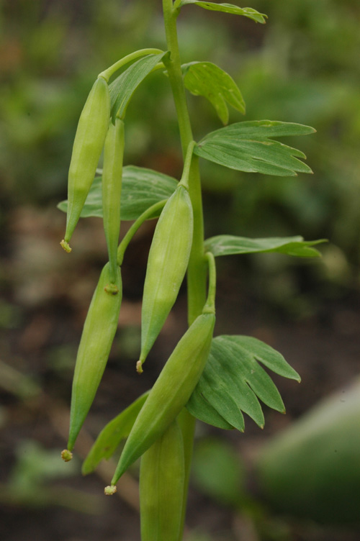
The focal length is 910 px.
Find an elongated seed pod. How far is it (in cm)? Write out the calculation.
Position in the image: (93, 348)
Opposite edges: (69, 449), (108, 263)
Apparent size = √((108 - 69)² + (449 - 263)²) = 190 px
Real size ≈ 1.9 cm
Distance from the camera = focal length · real size / apparent size = 910 · 1.9 / 190 = 9.1 cm
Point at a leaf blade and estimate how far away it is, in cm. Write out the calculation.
Position in the image: (131, 193)
Opposite edges: (62, 210), (176, 181)
Apparent size = √((176 - 62)² + (210 - 181)²) = 118 px
Real size ≈ 1.4 cm
Distance from the camera = focal length · real size / apparent size = 910 · 1.4 / 118 = 10.8 cm
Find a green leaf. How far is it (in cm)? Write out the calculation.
Position in the image: (261, 246)
Opposite edges: (205, 244), (325, 242)
Apparent size = √((325 - 205)² + (244 - 242)²) = 120 px
Real size ≈ 1.5 cm
Distance from the camera = focal length · real size / apparent size = 910 · 1.5 / 120 = 11.4 cm
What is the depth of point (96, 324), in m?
0.094
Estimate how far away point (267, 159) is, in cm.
9.7
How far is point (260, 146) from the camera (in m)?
0.098
